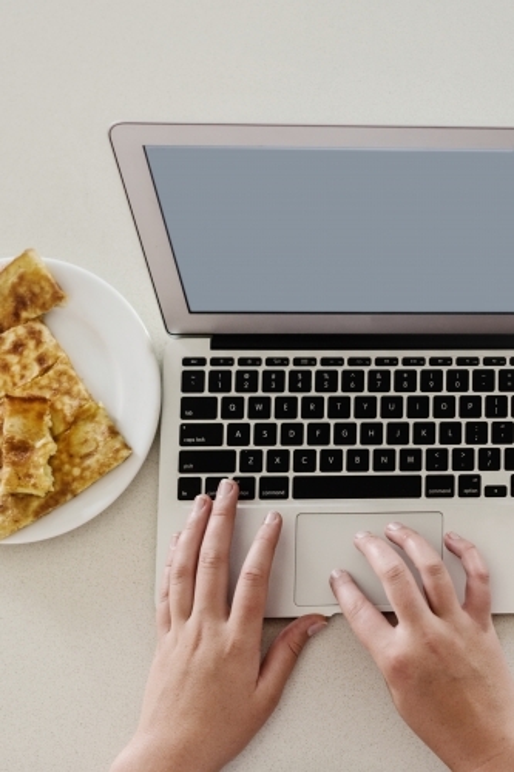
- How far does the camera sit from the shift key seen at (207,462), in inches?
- Looks like 31.6 inches.
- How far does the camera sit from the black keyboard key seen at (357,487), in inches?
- Looks like 31.7 inches.
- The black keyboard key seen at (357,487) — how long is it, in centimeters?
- I'd put the black keyboard key seen at (357,487) at 9.3 centimeters.
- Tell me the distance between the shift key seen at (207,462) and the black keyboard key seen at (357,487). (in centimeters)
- Straight line: 11.1 centimeters.
